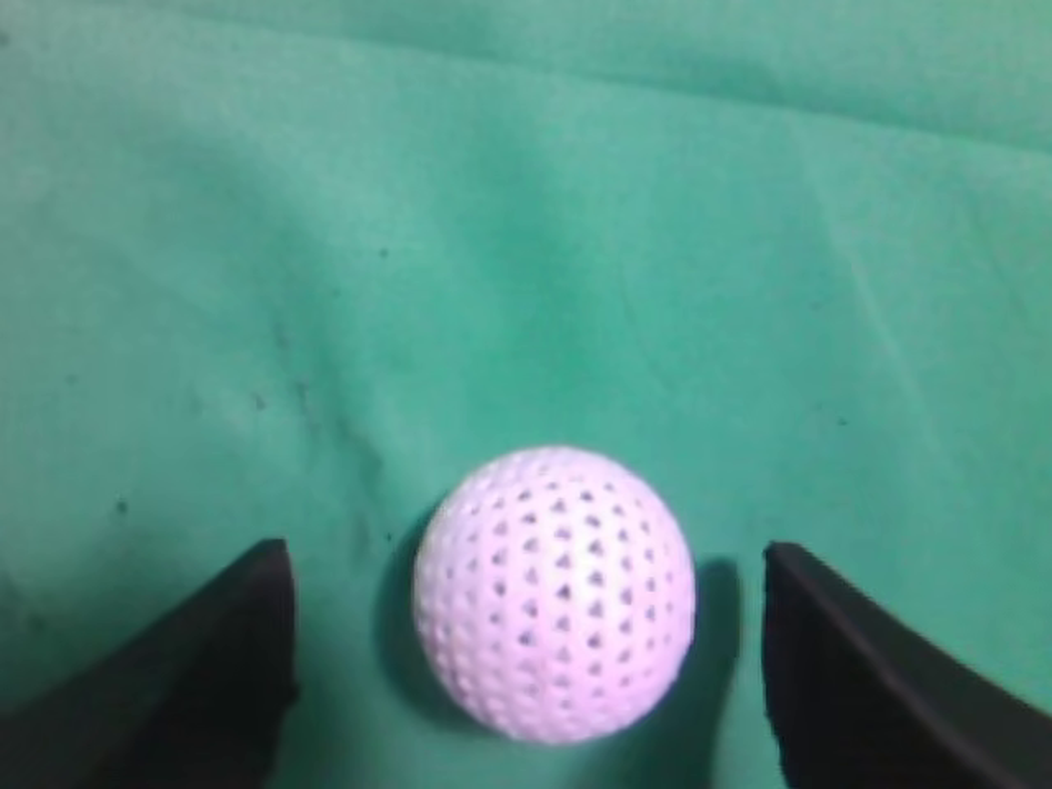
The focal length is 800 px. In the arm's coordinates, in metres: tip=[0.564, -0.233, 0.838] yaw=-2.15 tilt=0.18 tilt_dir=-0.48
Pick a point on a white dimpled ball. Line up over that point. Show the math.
White dimpled ball: pixel (554, 594)
Going straight down, the gripper lands at: (522, 534)
Offset right in the image ≈ 0.004 m
Offset up in the image ≈ 0.001 m
Image right, in the arm's axes = (cos(yaw), sin(yaw)) = (cos(-2.15), sin(-2.15)) = (-0.547, -0.837)
Image up, in the arm's axes = (-sin(yaw), cos(yaw)) = (0.837, -0.547)
Move = offset right * image right + offset up * image up = 0.004 * (-0.547, -0.837) + 0.001 * (0.837, -0.547) = (-0.001, -0.004) m
Goal = tip + move = (0.564, -0.233) + (-0.001, -0.004) = (0.563, -0.237) m
Distance to move = sqrt((-0.001)^2 + (-0.004)^2) = 0.004 m
Lined up to begin with (within 0.02 m)? 0.004 < 0.02, so yes
